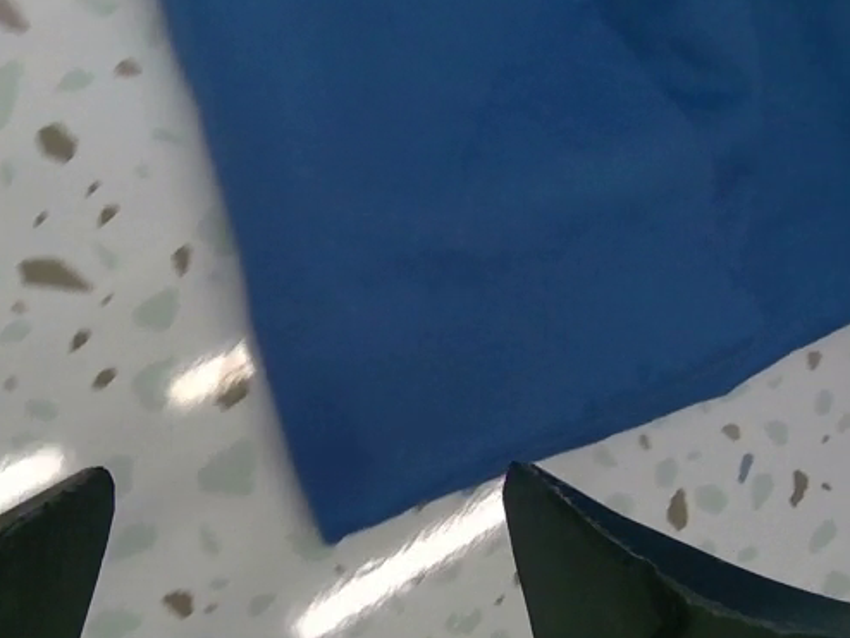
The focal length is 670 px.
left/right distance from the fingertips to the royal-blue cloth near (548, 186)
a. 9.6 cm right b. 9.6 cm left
a.
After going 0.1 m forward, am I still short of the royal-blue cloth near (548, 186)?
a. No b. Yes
b.
